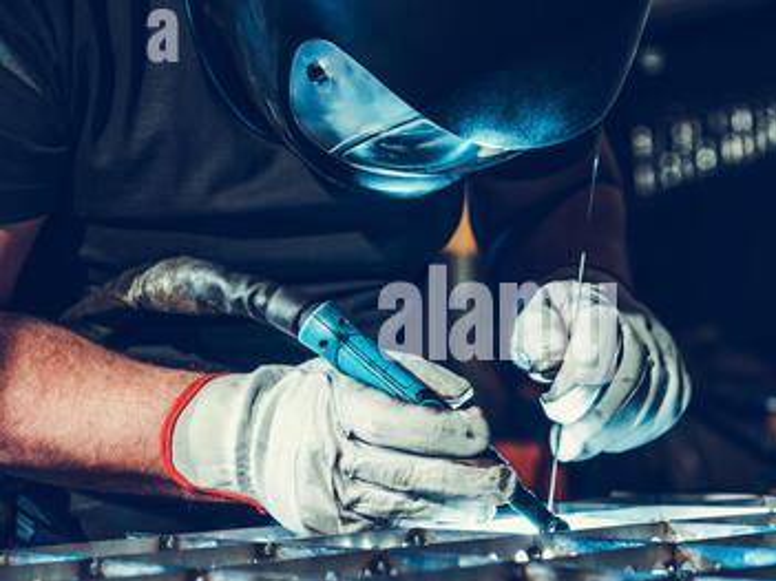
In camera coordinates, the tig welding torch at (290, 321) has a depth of 114.2 cm.
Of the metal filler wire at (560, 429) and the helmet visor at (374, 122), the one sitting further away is the metal filler wire.
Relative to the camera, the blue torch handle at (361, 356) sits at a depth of 111.4 cm.
